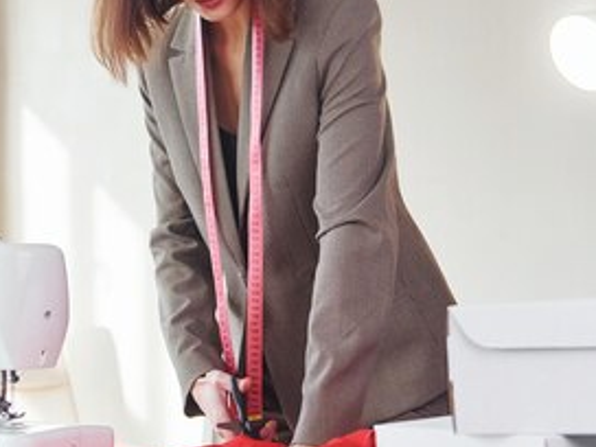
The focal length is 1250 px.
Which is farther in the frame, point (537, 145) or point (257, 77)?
point (537, 145)

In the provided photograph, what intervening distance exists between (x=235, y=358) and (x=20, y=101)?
2.72 m

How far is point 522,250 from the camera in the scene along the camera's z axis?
3.98 m

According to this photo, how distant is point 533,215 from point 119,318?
1.40 m

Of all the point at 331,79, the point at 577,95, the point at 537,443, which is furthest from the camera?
the point at 577,95

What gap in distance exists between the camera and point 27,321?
1.58 meters

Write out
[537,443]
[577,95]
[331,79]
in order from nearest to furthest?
[537,443]
[331,79]
[577,95]

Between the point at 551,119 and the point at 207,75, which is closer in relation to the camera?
the point at 207,75

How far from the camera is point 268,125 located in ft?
5.76

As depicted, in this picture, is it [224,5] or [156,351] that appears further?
[156,351]

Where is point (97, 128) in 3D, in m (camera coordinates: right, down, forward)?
(-0.69, -0.33, 4.28)

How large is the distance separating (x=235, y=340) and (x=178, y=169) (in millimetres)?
264

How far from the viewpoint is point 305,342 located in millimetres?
1842

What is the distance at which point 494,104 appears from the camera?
4.00 meters

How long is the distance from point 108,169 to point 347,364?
109 inches

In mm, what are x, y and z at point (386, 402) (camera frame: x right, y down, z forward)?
(118, 240, 1731)

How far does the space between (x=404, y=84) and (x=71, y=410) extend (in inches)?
58.7

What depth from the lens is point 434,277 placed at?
1.84 metres

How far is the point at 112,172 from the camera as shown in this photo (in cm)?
425

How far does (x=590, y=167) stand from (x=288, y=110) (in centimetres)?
238

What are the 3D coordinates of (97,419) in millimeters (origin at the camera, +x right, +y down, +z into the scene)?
(-682, 669, 4254)

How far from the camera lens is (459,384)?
1.19 metres

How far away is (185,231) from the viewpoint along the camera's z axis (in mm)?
1909
